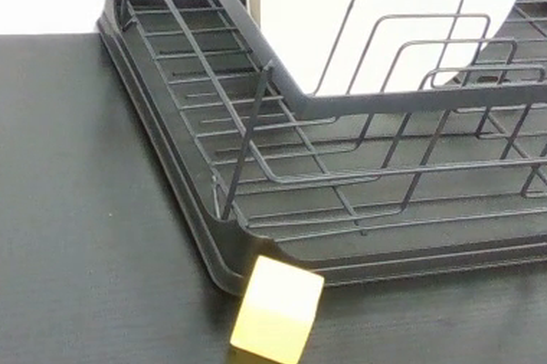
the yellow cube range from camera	44.1cm
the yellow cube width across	3.6cm
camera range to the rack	59.3cm
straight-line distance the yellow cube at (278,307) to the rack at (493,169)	23.8cm
